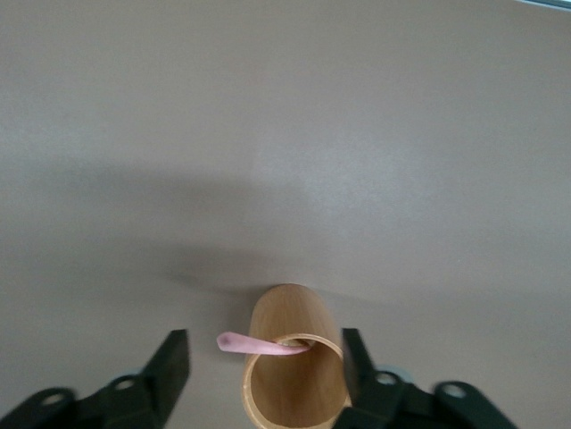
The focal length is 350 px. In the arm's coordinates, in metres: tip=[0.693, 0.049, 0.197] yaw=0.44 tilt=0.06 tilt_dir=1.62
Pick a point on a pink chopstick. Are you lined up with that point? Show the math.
Pink chopstick: pixel (254, 343)
Where the gripper would land: (271, 262)
Error right in the picture: about -0.008 m
Error up in the picture: about -0.025 m
Picture right, in the arm's axes = (cos(yaw), sin(yaw)) = (cos(0.44), sin(0.44)) = (0.905, 0.426)
Picture up, in the arm's axes = (-sin(yaw), cos(yaw)) = (-0.426, 0.905)
Move = error right * picture right + error up * picture up = -0.008 * (0.905, 0.426) + (-0.025) * (-0.426, 0.905) = (0.003, -0.026) m
New position = tip + move = (0.693, 0.049) + (0.003, -0.026) = (0.696, 0.023) m
Length of the move = sqrt(0.003^2 + (-0.026)^2) = 0.026 m
Lined up (within 0.02 m)? 0.026 >= 0.02, so no
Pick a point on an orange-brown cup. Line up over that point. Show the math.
Orange-brown cup: pixel (285, 308)
Where the gripper would land: (271, 262)
Error right in the picture: about 0.013 m
Error up in the picture: about -0.027 m
Picture right, in the arm's axes = (cos(yaw), sin(yaw)) = (cos(0.44), sin(0.44)) = (0.905, 0.426)
Picture up, in the arm's axes = (-sin(yaw), cos(yaw)) = (-0.426, 0.905)
Move = error right * picture right + error up * picture up = 0.013 * (0.905, 0.426) + (-0.027) * (-0.426, 0.905) = (0.023, -0.019) m
New position = tip + move = (0.693, 0.049) + (0.023, -0.019) = (0.716, 0.030) m
Length of the move = sqrt(0.023^2 + (-0.019)^2) = 0.030 m
Already lined up (within 0.02 m)? 0.030 >= 0.02, so no
